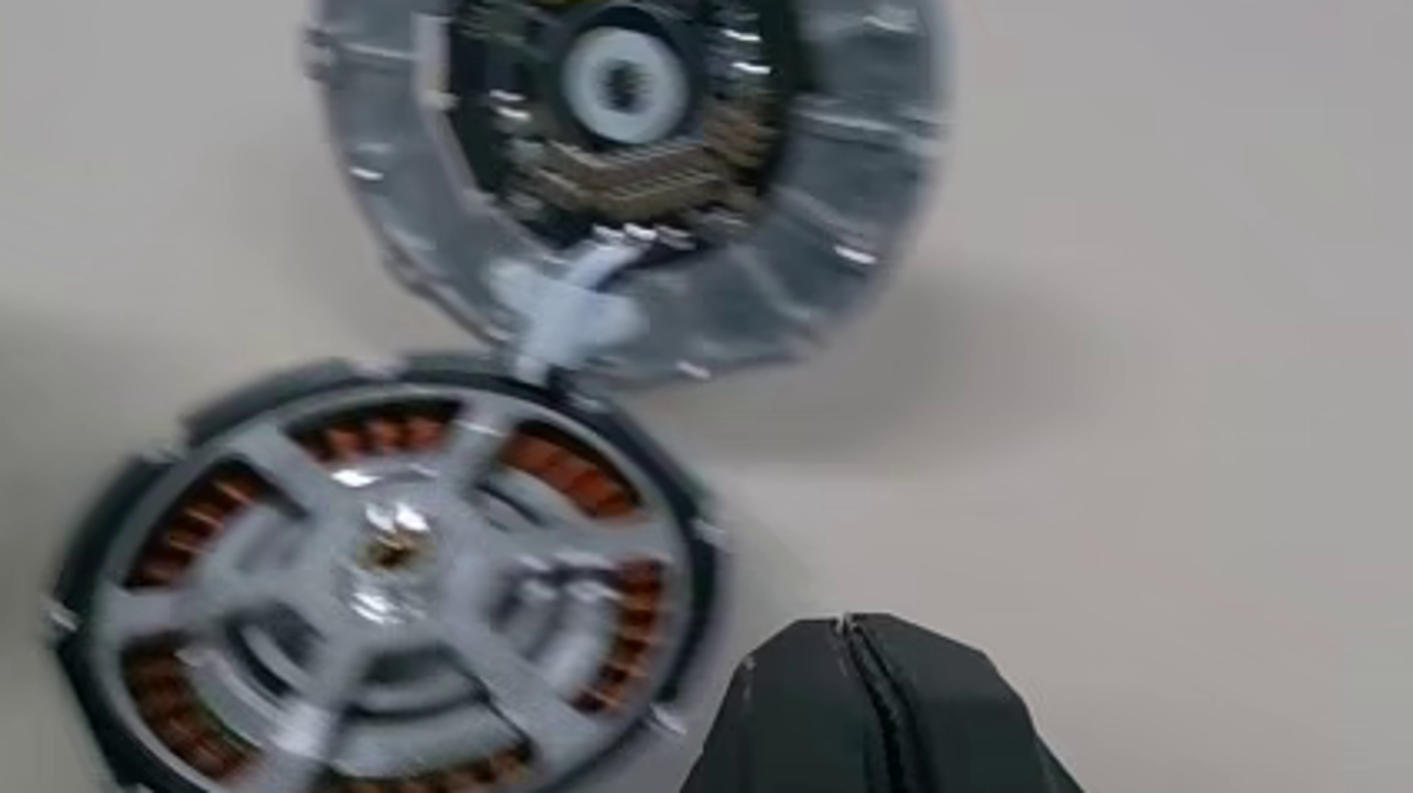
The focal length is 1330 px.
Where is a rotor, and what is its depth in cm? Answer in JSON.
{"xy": [398, 588], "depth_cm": 19.2}
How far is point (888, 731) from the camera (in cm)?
7.9
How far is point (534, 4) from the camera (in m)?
0.195
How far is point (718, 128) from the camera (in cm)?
19.8
